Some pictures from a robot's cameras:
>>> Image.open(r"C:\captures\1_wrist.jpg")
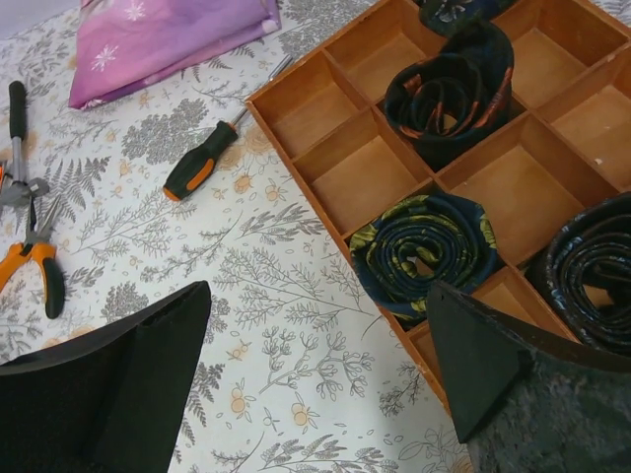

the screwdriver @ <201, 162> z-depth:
0.388 meters.
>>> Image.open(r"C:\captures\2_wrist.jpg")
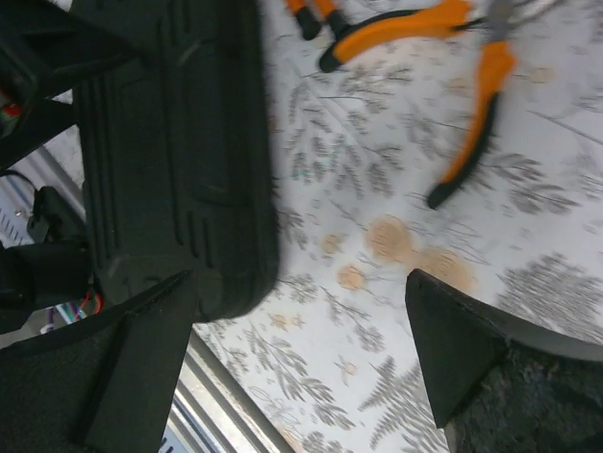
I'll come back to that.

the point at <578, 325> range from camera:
0.202 meters.
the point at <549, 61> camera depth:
0.198 meters.
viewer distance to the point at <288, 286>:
0.284 meters.
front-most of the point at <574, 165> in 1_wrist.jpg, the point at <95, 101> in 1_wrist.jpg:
The point at <574, 165> in 1_wrist.jpg.
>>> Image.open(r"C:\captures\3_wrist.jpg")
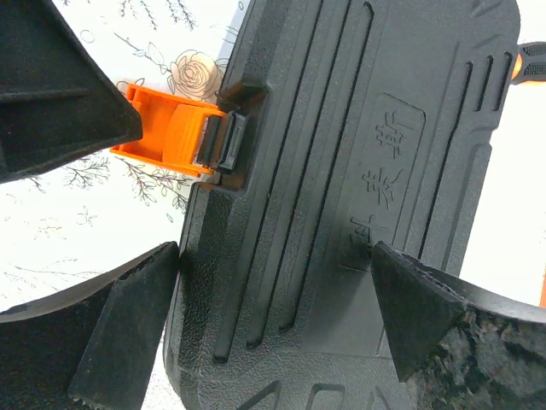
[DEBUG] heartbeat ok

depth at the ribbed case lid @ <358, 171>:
0.143 meters.
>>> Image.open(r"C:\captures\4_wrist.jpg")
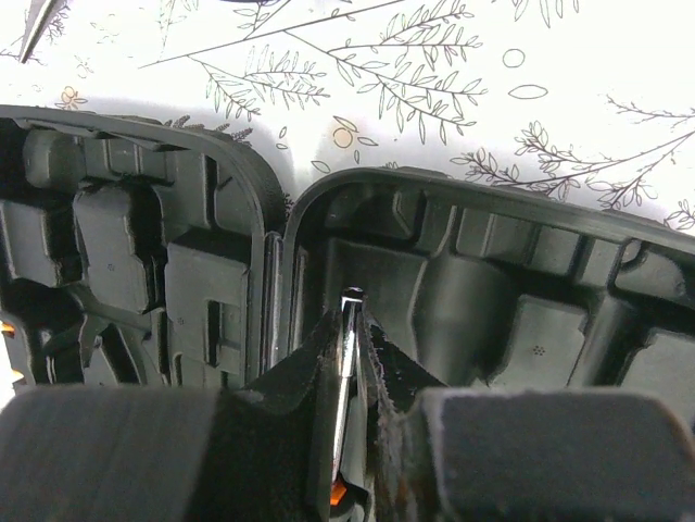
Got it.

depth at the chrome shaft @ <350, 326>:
0.134 meters.
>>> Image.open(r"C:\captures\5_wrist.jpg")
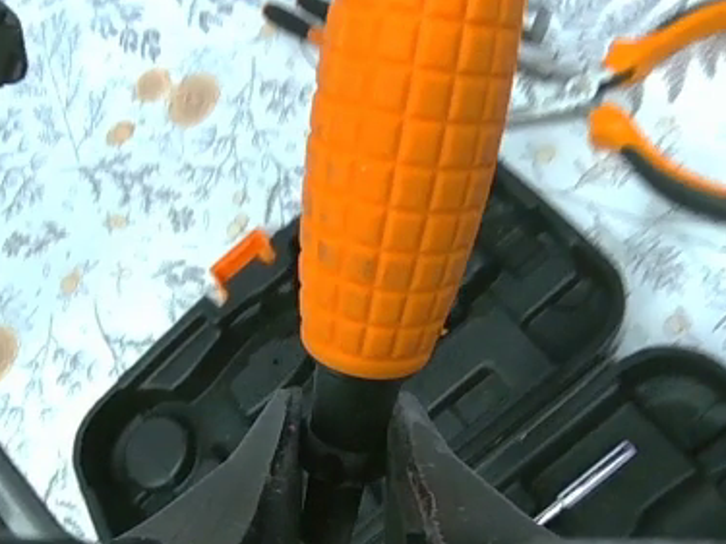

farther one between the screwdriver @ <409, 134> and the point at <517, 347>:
The point at <517, 347>.
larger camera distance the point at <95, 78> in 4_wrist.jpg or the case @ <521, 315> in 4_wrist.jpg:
The point at <95, 78> in 4_wrist.jpg.
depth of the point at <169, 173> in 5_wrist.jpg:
0.466 meters.
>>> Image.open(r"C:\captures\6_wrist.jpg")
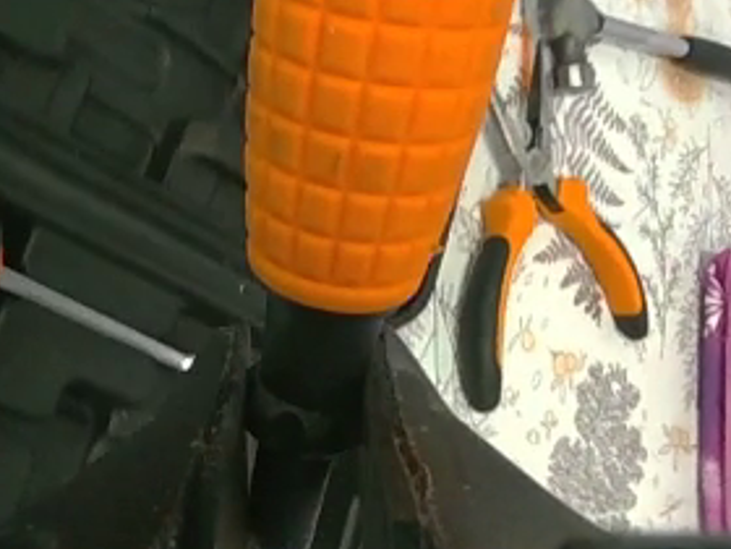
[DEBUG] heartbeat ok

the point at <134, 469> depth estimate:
0.092 meters.
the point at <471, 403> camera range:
0.412 meters.
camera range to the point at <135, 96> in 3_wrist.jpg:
0.166 meters.
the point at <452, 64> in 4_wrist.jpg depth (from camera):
0.137 meters.
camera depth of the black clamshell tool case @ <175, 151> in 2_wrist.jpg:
0.235 meters.
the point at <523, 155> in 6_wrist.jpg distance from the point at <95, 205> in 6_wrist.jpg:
0.215 meters.
